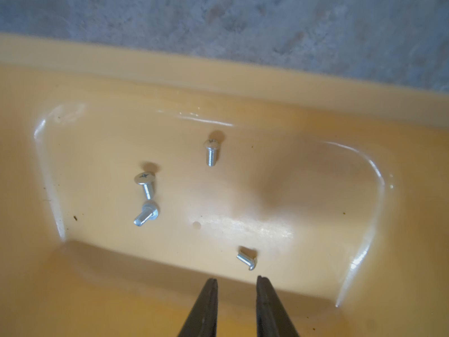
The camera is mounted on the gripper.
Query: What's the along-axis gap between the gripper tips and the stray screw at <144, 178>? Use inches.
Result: 1.8 in
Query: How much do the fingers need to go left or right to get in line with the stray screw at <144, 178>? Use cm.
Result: 6.0 cm to the left
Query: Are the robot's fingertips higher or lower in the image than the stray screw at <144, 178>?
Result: lower
